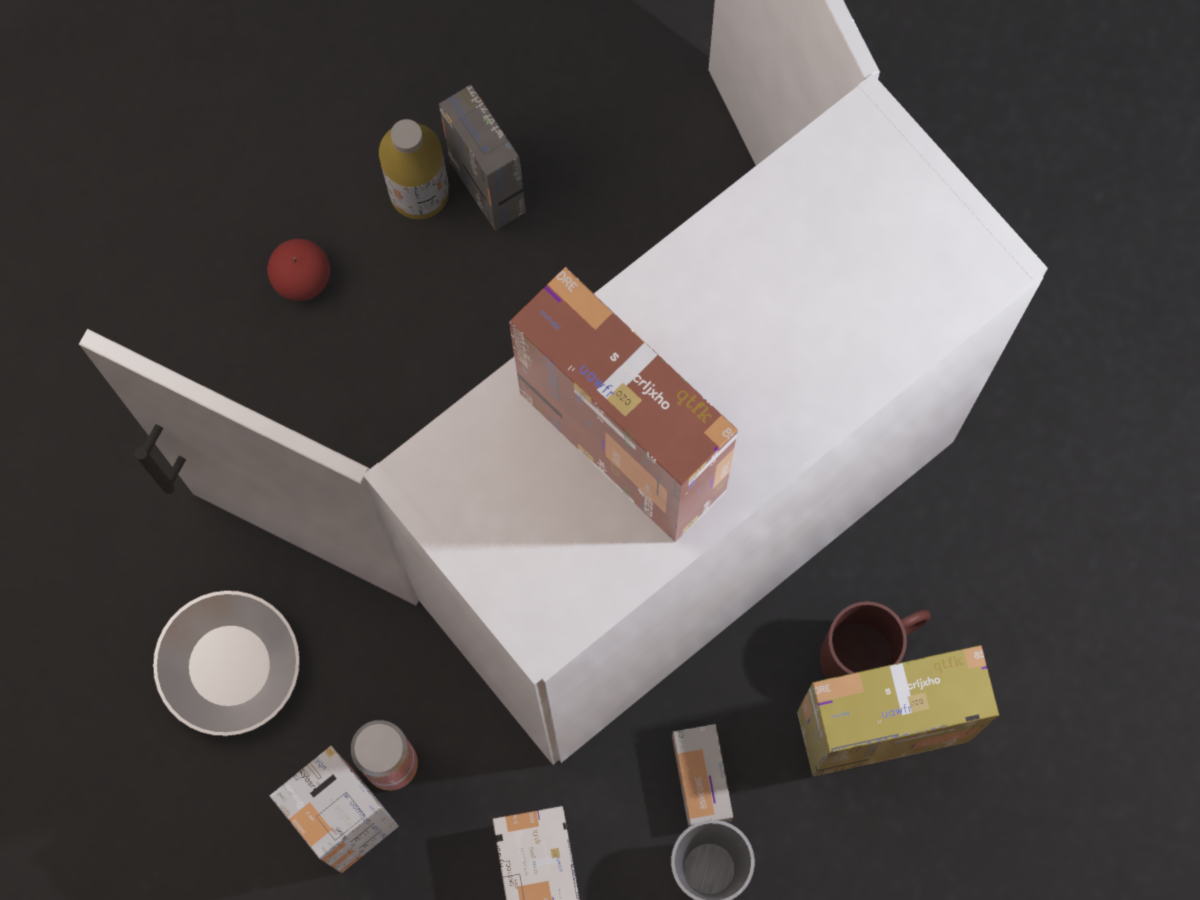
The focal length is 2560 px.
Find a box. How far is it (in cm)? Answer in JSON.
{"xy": [334, 810], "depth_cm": 231.6}
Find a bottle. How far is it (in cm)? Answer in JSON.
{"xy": [414, 169], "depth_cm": 252.3}
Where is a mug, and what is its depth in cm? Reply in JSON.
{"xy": [866, 639], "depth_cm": 254.1}
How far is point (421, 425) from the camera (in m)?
2.598
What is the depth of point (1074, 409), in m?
2.597
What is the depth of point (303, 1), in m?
2.705
